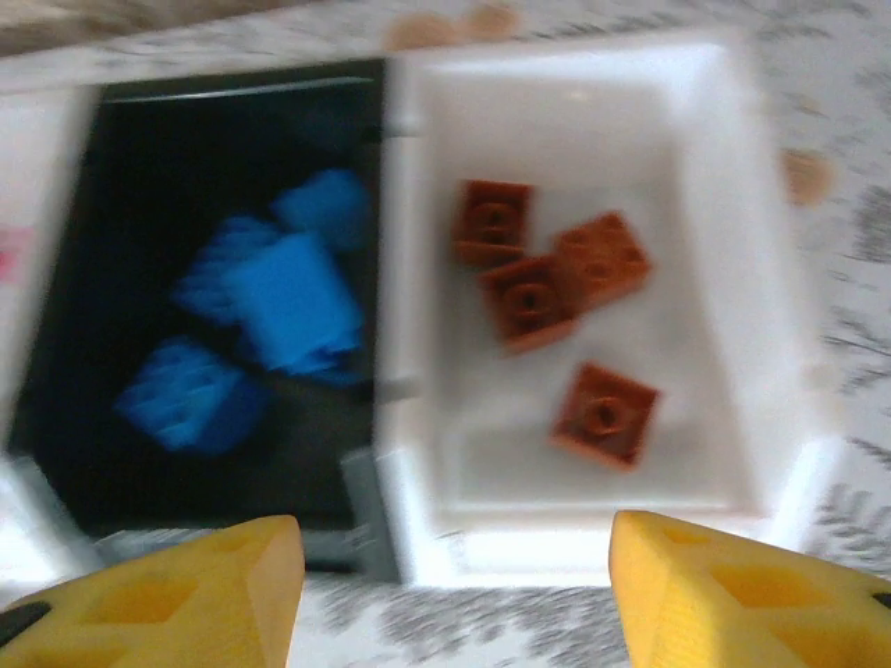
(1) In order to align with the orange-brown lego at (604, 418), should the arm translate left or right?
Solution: right
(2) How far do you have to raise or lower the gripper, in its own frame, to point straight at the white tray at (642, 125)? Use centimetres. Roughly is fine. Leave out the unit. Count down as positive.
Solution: -6
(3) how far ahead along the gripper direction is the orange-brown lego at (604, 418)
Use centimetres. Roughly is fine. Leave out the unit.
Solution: 10
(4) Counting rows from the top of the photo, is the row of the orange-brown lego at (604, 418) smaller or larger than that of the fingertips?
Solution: smaller
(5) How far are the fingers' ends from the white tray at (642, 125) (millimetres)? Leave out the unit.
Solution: 186
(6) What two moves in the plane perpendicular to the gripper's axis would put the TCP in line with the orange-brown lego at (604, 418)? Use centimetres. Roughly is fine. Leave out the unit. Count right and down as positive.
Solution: (6, 4)
